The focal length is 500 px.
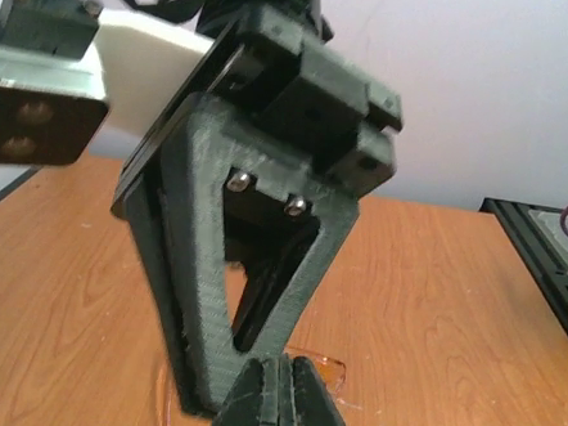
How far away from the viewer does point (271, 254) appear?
0.175m

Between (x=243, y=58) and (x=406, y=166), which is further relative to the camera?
(x=406, y=166)

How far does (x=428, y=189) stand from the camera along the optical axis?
0.848 m

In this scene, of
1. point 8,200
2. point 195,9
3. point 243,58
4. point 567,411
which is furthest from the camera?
point 8,200

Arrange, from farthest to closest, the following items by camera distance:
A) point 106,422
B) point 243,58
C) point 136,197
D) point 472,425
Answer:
point 472,425, point 106,422, point 136,197, point 243,58

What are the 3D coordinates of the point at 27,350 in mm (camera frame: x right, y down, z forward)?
(-227, 122, 437)

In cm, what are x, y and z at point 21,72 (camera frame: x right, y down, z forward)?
(-6.9, -3.7, 13.0)

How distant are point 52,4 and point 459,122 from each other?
753 millimetres

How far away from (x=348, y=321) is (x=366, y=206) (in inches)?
10.97

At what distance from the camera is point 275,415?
0.240 ft

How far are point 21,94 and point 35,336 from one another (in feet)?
1.262

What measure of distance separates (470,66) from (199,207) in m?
0.723

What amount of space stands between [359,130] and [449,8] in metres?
0.661

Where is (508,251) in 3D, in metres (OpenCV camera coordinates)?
(0.312, 0.053, 0.706)

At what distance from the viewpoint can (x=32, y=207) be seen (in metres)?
0.643

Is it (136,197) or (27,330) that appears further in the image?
(27,330)

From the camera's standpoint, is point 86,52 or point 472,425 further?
point 472,425

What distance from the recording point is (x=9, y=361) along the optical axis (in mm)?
424

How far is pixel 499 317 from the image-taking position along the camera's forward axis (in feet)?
1.871

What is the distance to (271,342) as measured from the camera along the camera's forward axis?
145mm

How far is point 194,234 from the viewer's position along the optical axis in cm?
13.6

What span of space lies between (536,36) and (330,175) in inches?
27.87

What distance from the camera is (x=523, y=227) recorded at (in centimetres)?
77.6
